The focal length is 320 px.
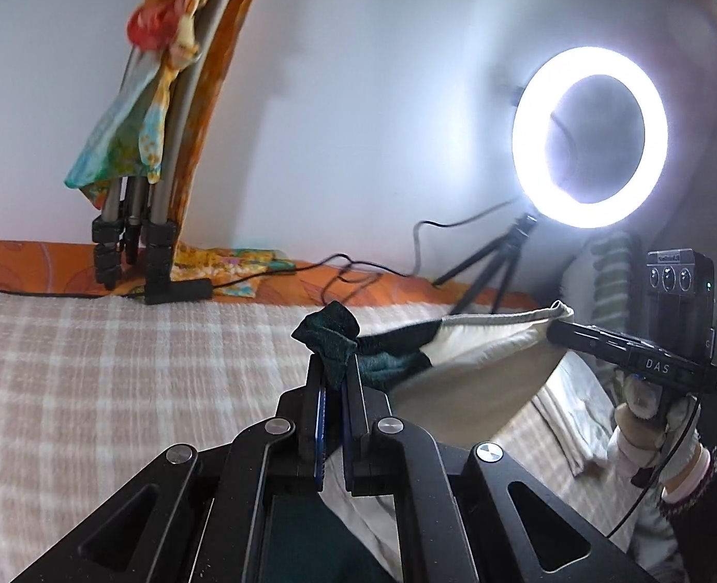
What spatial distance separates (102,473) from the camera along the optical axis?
124 mm

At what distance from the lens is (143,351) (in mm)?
202

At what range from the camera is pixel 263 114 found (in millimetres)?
235

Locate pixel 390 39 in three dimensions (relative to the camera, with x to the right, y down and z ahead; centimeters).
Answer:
(3.3, -22.2, 21.7)

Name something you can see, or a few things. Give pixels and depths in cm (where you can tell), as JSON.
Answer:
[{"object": "garment", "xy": [464, 367]}, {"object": "draped cloth", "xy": [132, 144], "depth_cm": 15.3}, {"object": "wall", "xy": [365, 93], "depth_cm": 25.2}, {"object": "blanket", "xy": [81, 383], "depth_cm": 15.5}, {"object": "sheet", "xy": [29, 269]}, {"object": "ring light", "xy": [590, 137]}]

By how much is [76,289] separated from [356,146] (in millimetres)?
300

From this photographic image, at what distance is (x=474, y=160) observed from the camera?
35.2 centimetres

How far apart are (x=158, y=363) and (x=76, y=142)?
0.202m

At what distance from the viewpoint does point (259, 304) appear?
300 millimetres

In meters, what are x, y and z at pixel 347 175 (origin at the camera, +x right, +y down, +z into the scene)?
(-0.011, -0.120, 0.315)

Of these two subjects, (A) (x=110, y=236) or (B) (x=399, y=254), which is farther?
(B) (x=399, y=254)

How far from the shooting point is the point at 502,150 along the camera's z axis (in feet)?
1.164

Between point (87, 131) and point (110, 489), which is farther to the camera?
point (87, 131)

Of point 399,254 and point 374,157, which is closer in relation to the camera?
point 374,157

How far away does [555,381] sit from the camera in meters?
0.397

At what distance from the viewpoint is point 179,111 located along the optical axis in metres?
0.162

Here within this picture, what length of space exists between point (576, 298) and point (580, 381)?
0.336m

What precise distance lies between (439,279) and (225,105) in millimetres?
395
